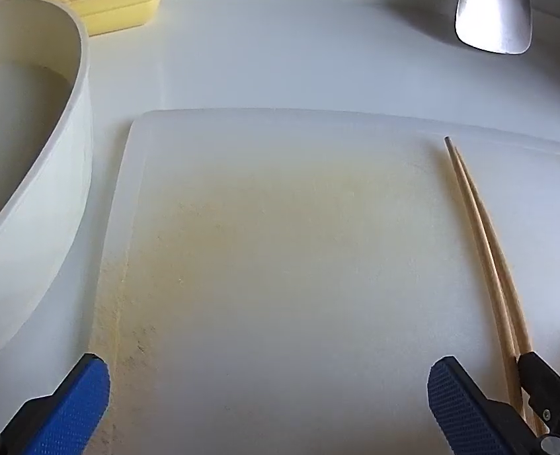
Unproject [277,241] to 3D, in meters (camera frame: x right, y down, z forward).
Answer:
(-0.001, 0.007, 0.199)

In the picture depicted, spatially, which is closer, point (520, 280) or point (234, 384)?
point (234, 384)

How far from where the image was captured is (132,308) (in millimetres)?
174

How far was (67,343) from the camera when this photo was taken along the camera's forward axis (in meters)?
0.168

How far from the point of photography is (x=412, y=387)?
0.165 metres

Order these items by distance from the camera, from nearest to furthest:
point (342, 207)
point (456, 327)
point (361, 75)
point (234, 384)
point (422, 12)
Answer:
point (234, 384), point (456, 327), point (342, 207), point (361, 75), point (422, 12)

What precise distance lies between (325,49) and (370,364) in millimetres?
254

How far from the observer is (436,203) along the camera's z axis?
221 mm

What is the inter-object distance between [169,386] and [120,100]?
20.0cm

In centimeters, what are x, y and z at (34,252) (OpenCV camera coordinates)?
(-10.2, 0.9, 14.6)

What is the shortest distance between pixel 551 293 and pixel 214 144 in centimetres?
21.7

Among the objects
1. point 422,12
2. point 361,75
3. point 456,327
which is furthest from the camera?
point 422,12

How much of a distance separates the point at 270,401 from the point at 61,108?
0.699ft

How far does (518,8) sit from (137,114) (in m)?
0.373

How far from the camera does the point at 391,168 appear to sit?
23.3 centimetres

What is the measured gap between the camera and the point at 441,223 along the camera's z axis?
0.214 m

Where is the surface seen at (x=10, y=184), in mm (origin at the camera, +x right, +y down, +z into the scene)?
(-151, -26, 192)

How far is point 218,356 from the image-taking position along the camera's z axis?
167 millimetres

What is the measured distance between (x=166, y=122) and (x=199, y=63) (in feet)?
0.262

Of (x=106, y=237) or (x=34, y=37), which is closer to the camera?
(x=106, y=237)

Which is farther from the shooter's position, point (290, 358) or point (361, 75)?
point (361, 75)

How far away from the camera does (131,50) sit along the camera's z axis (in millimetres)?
299

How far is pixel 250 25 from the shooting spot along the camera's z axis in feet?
1.081
